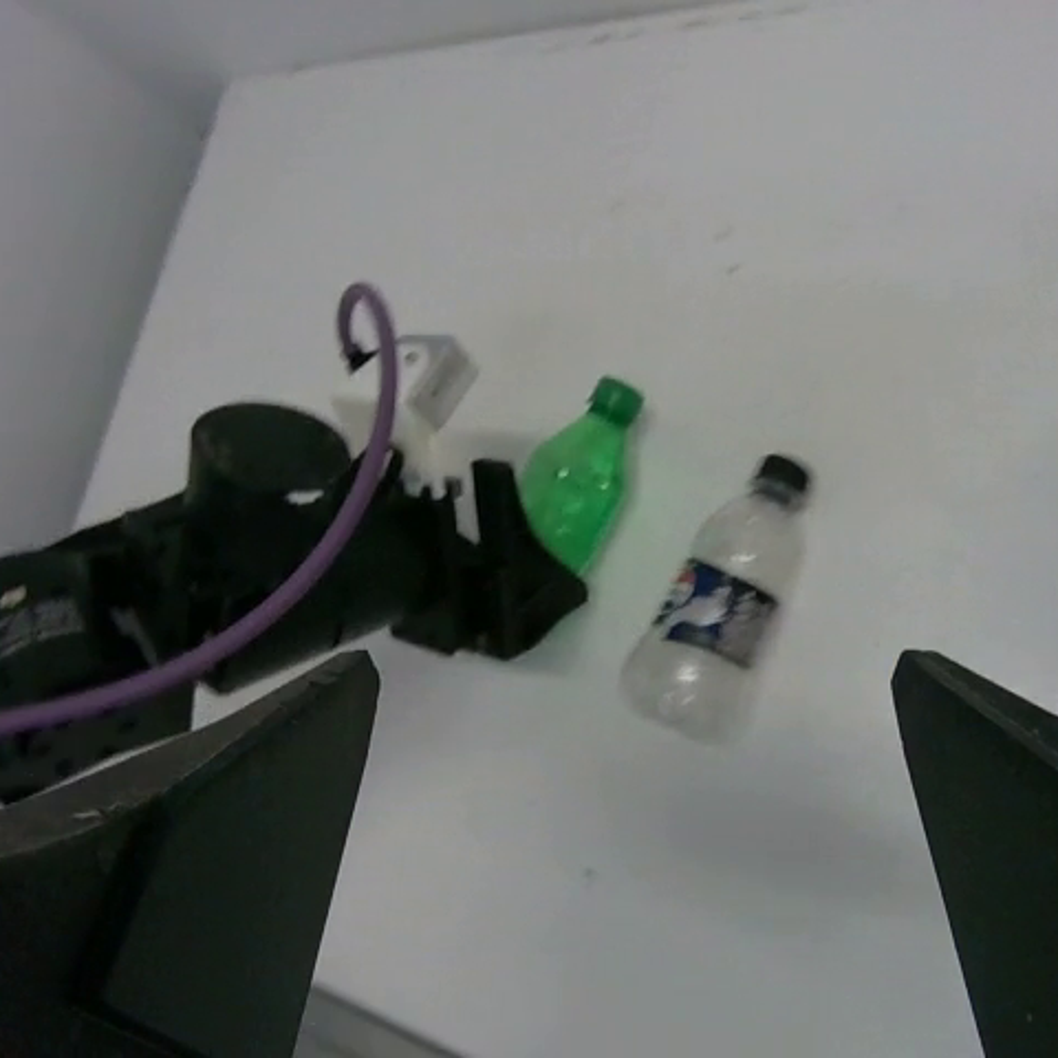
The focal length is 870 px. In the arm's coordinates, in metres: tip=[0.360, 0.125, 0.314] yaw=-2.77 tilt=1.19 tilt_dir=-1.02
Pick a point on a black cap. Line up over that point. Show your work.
Black cap: pixel (781, 472)
Where the gripper would land: (904, 762)
Gap right in the picture ~ -0.044 m
Gap up in the picture ~ 0.151 m
Picture right, in the arm's axes = (cos(yaw), sin(yaw)) = (cos(-2.77), sin(-2.77)) = (-0.932, -0.363)
Picture up, in the arm's axes = (-sin(yaw), cos(yaw)) = (0.363, -0.932)
Move = gap right * picture right + gap up * picture up = -0.044 * (-0.932, -0.363) + 0.151 * (0.363, -0.932) = (0.096, -0.125) m
New position = tip + move = (0.360, 0.125) + (0.096, -0.125) = (0.456, 0.000) m
Length of the move = sqrt(0.096**2 + (-0.125)**2) = 0.158 m
Lined up to begin with (within 0.02 m)? 0.158 >= 0.02, so no
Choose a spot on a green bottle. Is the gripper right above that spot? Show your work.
Green bottle: pixel (571, 483)
Where the gripper would land: (904, 762)
Gap right in the picture ~ -0.161 m
Gap up in the picture ~ 0.157 m
Picture right, in the arm's axes = (cos(yaw), sin(yaw)) = (cos(-2.77), sin(-2.77)) = (-0.932, -0.363)
Picture up, in the arm's axes = (-sin(yaw), cos(yaw)) = (0.363, -0.932)
Move = gap right * picture right + gap up * picture up = -0.161 * (-0.932, -0.363) + 0.157 * (0.363, -0.932) = (0.207, -0.088) m
New position = tip + move = (0.360, 0.125) + (0.207, -0.088) = (0.567, 0.037) m
Length of the move = sqrt(0.207**2 + (-0.088)**2) = 0.225 m
Lined up (within 0.02 m)? 0.225 >= 0.02, so no
